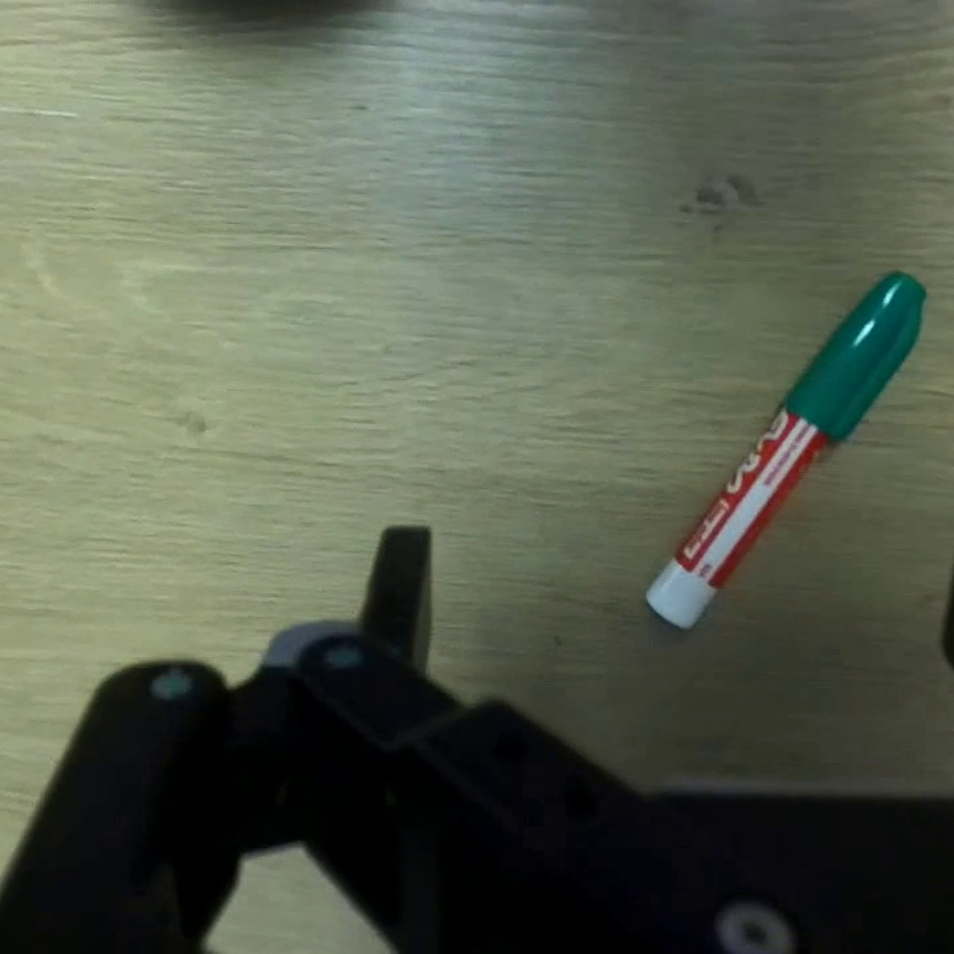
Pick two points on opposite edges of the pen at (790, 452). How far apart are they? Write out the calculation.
Real size ≈ 12.7 cm
Endpoints: (667, 621), (916, 281)
Apparent size = √((916 − 667)² + (621 − 281)²) = 421 px
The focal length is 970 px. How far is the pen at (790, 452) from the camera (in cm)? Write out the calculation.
Depth = focal length × real size / apparent size = 970 × 12.7 / 421 = 29.3 cm
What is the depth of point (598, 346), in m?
0.304
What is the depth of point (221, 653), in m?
0.343
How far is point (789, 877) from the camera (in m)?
0.079
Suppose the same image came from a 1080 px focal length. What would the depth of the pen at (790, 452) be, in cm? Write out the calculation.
Depth = focal length × real size / apparent size = 1080 × 12.7 / 421 = 32.6 cm
